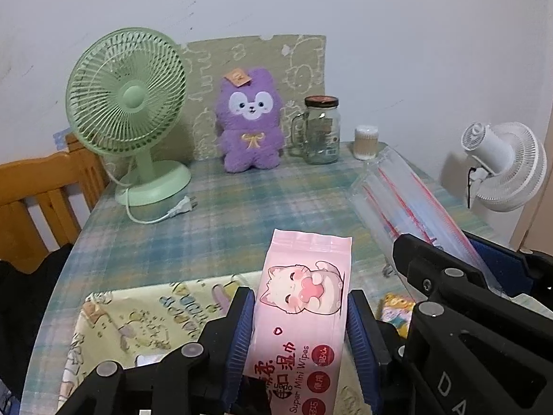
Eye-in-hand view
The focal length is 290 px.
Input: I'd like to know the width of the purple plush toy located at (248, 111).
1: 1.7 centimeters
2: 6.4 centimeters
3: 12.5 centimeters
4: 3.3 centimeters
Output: 3
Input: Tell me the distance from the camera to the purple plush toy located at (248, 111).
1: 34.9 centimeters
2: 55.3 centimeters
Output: 2
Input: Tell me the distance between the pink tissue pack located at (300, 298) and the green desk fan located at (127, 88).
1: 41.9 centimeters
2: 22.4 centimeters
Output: 1
